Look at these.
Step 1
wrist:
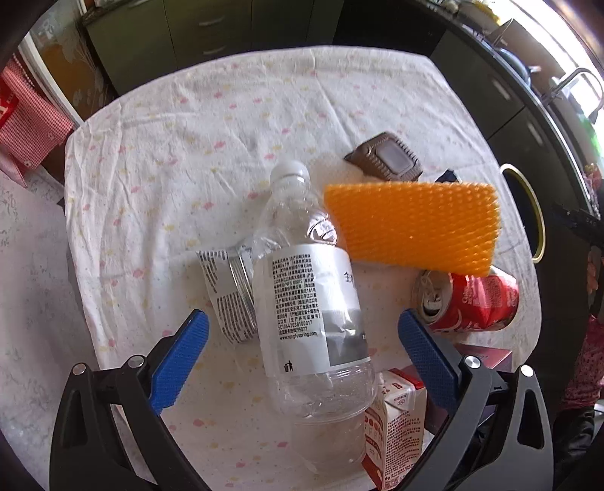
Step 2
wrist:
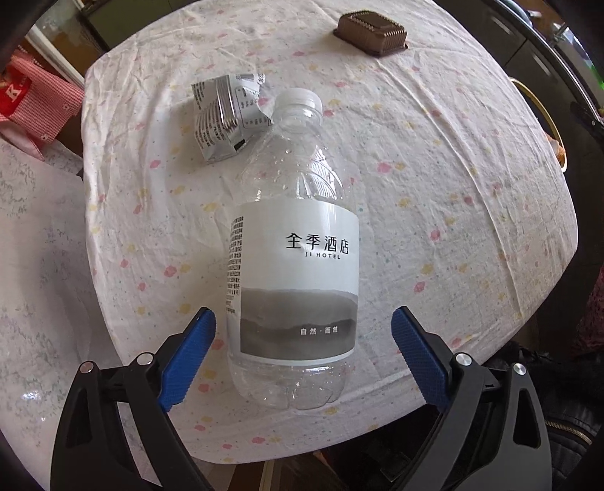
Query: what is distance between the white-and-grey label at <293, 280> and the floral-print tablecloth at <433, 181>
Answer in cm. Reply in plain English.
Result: Somewhere around 14cm.
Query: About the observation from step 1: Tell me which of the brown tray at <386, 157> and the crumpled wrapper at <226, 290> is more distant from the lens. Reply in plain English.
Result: The brown tray is further away.
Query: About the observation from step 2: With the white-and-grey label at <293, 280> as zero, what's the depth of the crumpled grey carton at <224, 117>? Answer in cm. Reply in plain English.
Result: Around 4cm, I think.
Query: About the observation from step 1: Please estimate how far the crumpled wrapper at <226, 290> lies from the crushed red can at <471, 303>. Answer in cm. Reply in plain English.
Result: My estimate is 19cm.
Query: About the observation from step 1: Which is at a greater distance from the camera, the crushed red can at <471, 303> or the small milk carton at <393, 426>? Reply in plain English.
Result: My answer is the crushed red can.
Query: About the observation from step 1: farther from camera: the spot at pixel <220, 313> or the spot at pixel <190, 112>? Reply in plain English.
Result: My answer is the spot at pixel <190, 112>.
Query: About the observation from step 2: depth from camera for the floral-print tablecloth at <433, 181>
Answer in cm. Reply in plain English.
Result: Around 15cm.
